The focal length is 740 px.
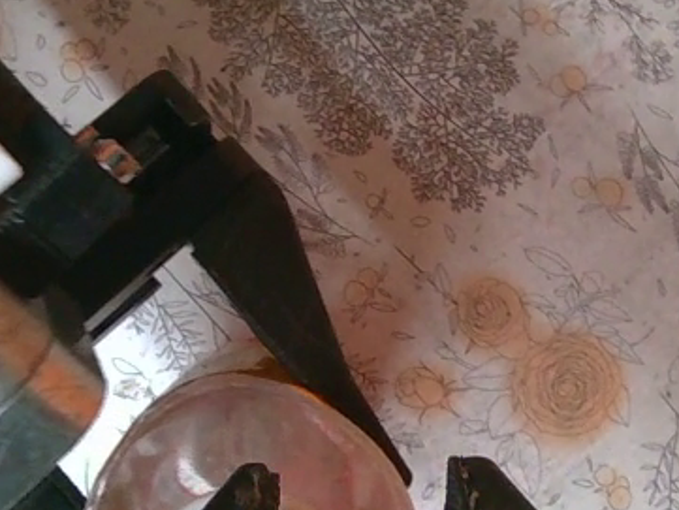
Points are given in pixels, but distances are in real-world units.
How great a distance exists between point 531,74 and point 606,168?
0.05 m

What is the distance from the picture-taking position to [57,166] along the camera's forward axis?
0.263 ft

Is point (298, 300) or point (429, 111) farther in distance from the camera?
point (429, 111)

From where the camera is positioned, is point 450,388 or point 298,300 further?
point 450,388

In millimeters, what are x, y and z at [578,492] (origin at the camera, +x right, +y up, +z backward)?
(92, -91, -280)

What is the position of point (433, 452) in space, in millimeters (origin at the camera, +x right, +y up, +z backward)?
(36, -76, -281)

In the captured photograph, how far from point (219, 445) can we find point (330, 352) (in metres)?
0.03

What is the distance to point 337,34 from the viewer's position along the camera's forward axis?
29.0 cm

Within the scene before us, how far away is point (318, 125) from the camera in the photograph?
288 millimetres

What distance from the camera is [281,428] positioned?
138 mm

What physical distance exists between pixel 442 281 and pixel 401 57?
90 mm

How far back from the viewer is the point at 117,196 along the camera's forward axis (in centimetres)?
8.3

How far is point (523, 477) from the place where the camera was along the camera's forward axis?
0.919 feet

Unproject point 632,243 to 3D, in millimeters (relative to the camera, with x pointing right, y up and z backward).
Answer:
(116, 4, -286)

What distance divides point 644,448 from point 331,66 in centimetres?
19.2

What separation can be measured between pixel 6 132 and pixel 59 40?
0.759 feet

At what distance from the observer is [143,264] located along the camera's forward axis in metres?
0.14

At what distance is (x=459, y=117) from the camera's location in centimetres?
28.8

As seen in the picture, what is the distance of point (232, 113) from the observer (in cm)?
28.8

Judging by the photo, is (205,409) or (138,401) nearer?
(205,409)

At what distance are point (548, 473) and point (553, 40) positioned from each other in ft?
0.56
